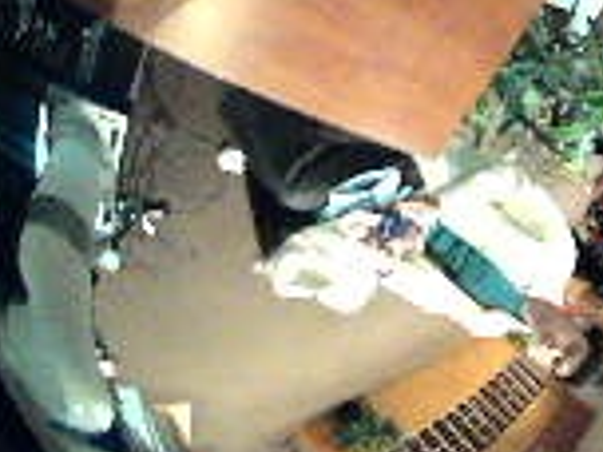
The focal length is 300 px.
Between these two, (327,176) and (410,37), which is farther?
(327,176)

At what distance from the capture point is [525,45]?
0.54 meters

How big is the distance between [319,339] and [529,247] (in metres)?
2.30

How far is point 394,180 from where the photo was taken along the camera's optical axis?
0.71 meters

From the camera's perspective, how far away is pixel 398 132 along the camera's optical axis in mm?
437

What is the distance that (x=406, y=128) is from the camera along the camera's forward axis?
17.10 inches

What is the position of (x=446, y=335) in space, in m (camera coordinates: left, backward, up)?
(-2.032, -4.465, -1.839)

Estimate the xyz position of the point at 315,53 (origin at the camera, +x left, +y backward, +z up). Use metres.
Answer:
(-0.001, -0.324, 0.192)

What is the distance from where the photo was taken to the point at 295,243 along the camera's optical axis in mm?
751

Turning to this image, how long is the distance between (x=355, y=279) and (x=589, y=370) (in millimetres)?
677

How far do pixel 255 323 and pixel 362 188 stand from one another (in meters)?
1.73

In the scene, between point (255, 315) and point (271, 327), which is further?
point (271, 327)

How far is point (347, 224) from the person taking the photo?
2.345 feet

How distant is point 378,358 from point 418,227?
3.54 m

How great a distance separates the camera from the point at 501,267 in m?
0.76

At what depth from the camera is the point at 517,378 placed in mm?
4580

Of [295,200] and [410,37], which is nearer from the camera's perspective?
[410,37]
